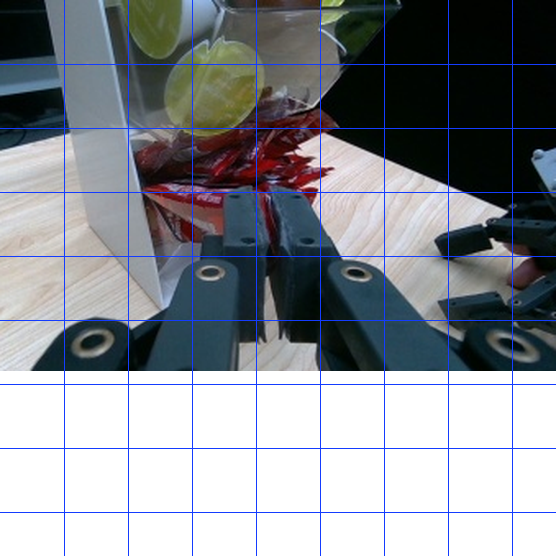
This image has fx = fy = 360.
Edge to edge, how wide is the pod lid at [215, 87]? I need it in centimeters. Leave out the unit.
5.1
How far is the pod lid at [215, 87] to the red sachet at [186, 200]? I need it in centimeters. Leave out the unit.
5.6
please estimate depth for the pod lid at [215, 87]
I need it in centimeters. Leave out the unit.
17.2
